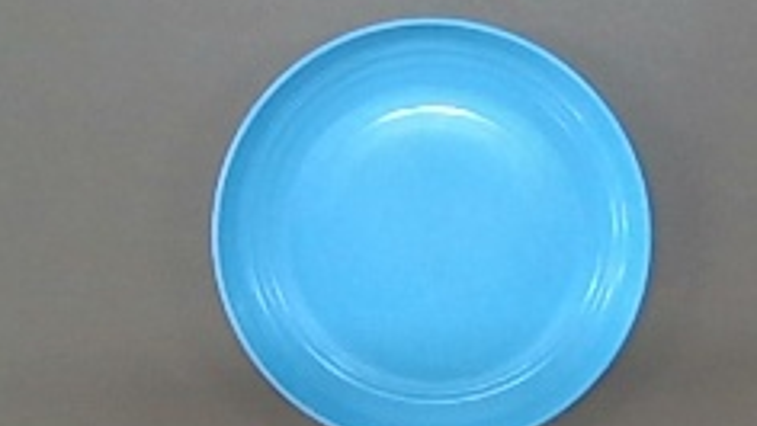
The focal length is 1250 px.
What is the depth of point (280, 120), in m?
0.56
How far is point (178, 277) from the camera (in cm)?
58.8
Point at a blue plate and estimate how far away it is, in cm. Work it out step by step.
Location: (431, 206)
Edge pixels: (213, 235), (649, 235)
Span in pixels = 649 - 213 = 436 px
True span ≈ 19.6 cm
Distance = focal length * true span / span in pixels = 1250 * 19.6 / 436 = 56.2 cm
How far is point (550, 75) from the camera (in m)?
0.55
